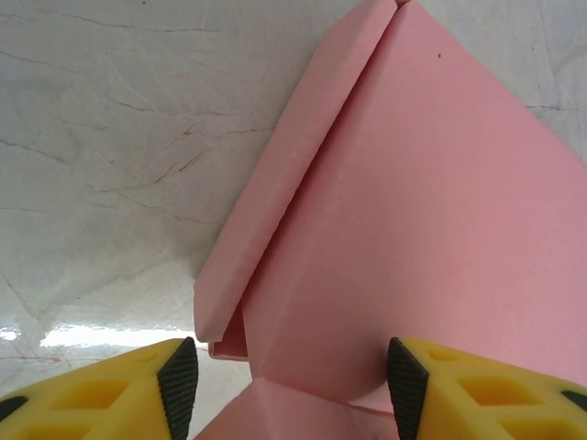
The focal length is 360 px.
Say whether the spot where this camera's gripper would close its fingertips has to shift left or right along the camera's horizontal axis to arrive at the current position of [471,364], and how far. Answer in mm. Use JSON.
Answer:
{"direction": "right", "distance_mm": 36}

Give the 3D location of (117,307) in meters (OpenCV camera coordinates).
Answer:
(-0.059, 0.030, 0.124)

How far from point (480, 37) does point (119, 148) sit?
14.9 cm

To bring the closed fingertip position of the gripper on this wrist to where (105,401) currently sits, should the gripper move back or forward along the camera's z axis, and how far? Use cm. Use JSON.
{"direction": "back", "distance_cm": 2.3}

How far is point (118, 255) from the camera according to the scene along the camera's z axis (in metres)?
0.121

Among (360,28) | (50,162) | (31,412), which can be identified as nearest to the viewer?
(31,412)

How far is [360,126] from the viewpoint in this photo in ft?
0.281

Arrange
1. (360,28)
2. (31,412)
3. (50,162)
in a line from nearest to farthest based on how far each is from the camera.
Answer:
(31,412) < (360,28) < (50,162)

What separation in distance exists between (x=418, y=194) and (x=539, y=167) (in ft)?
0.161

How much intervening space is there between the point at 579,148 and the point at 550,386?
168 mm

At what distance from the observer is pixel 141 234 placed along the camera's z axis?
122mm

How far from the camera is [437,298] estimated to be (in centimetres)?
9.8

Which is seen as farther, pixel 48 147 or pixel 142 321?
pixel 142 321

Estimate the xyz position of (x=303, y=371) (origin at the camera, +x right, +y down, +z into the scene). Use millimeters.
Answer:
(3, 35, 83)

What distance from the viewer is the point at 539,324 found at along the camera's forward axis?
0.117 metres

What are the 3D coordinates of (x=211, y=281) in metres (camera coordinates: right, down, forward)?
(-0.023, 0.018, 0.106)

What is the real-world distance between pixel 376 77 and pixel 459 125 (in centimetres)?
2.8

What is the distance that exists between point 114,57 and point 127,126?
20 mm

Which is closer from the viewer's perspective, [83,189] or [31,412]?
[31,412]

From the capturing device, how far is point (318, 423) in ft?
0.251

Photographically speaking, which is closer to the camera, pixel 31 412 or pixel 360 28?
pixel 31 412

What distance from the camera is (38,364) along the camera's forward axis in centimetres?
12.0

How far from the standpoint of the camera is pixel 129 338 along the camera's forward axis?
0.128 metres

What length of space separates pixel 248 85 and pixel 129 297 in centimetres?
8.4

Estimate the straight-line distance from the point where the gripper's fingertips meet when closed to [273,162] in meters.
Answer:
0.053

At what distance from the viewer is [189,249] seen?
12.8 cm

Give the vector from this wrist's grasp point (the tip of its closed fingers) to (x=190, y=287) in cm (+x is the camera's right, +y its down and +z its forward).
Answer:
(-3.7, -1.1, 3.9)
